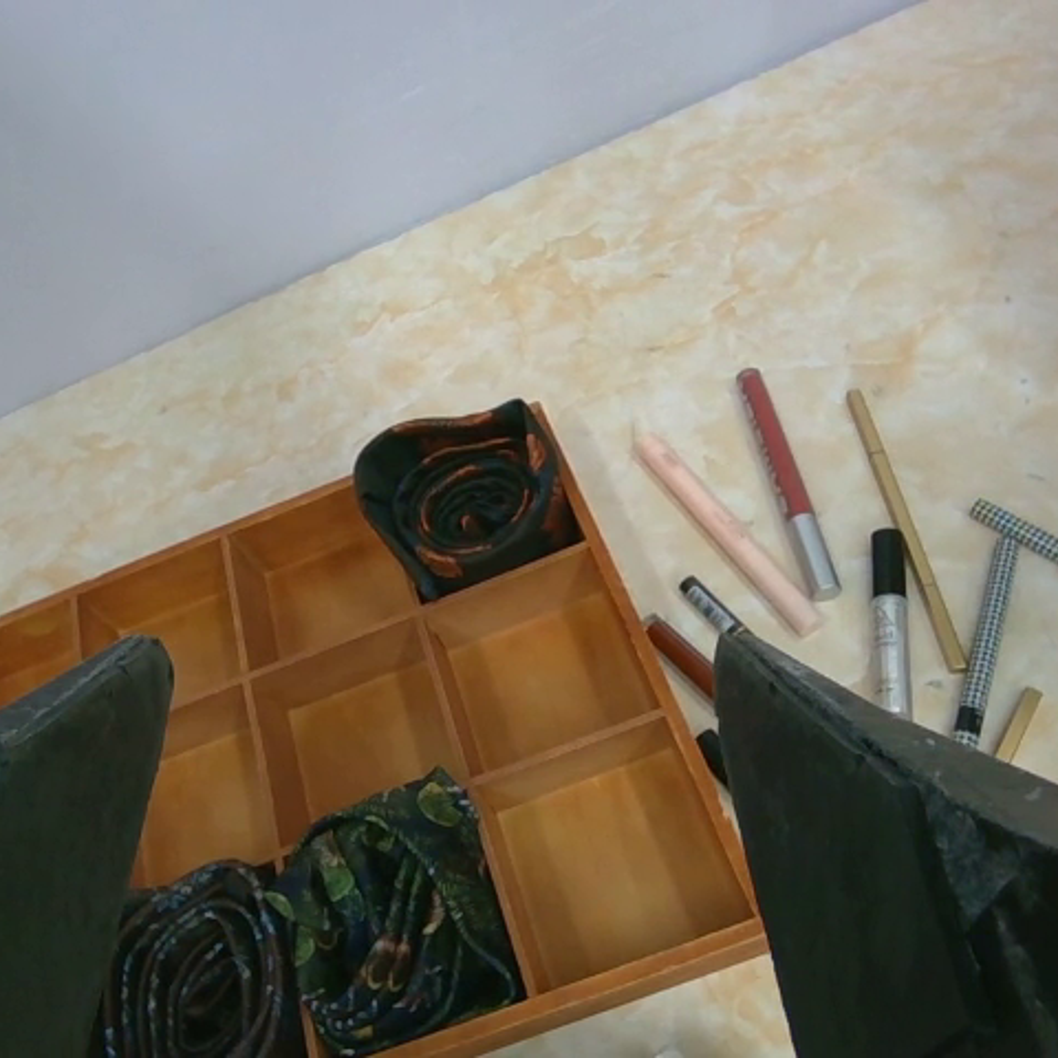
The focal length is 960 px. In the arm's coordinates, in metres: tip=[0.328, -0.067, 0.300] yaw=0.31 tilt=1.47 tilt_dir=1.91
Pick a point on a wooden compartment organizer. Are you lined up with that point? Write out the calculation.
Wooden compartment organizer: pixel (347, 684)
Going straight down, the gripper lands at: (630, 967)
Offset right in the image ≈ -0.121 m
Offset up in the image ≈ 0.130 m
Image right, in the arm's axes = (cos(yaw), sin(yaw)) = (cos(0.31), sin(0.31)) = (0.952, 0.305)
Image up, in the arm's axes = (-sin(yaw), cos(yaw)) = (-0.305, 0.952)
Move = offset right * image right + offset up * image up = -0.121 * (0.952, 0.305) + 0.130 * (-0.305, 0.952) = (-0.155, 0.087) m
New position = tip + move = (0.328, -0.067) + (-0.155, 0.087) = (0.173, 0.020) m
Distance to move = sqrt((-0.155)^2 + 0.087^2) = 0.178 m
Lined up (within 0.02 m)? 0.178 >= 0.02, so no
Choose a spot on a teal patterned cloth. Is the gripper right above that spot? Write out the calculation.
Teal patterned cloth: pixel (384, 898)
Going straight down, the gripper lands at: (630, 967)
Offset right in the image ≈ -0.081 m
Offset up in the image ≈ 0.016 m
Image right, in the arm's axes = (cos(yaw), sin(yaw)) = (cos(0.31), sin(0.31)) = (0.952, 0.305)
Image up, in the arm's axes = (-sin(yaw), cos(yaw)) = (-0.305, 0.952)
Move = offset right * image right + offset up * image up = -0.081 * (0.952, 0.305) + 0.016 * (-0.305, 0.952) = (-0.082, -0.009) m
New position = tip + move = (0.328, -0.067) + (-0.082, -0.009) = (0.246, -0.076) m
Distance to move = sqrt((-0.082)^2 + (-0.009)^2) = 0.082 m
Lined up (within 0.02 m)? 0.082 >= 0.02, so no
